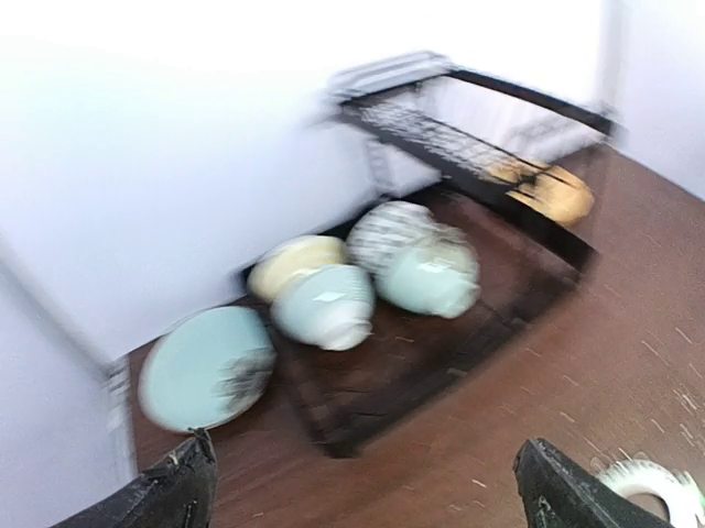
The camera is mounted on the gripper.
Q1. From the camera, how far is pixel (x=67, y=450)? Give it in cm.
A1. 32.2cm

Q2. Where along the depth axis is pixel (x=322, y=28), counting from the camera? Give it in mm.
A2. 386mm

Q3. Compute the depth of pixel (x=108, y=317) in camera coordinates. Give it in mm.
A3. 476mm

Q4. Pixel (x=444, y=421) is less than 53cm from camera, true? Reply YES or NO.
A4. YES

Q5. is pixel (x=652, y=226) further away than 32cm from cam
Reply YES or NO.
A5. YES

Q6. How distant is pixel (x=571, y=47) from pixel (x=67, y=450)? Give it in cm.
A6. 104.9cm

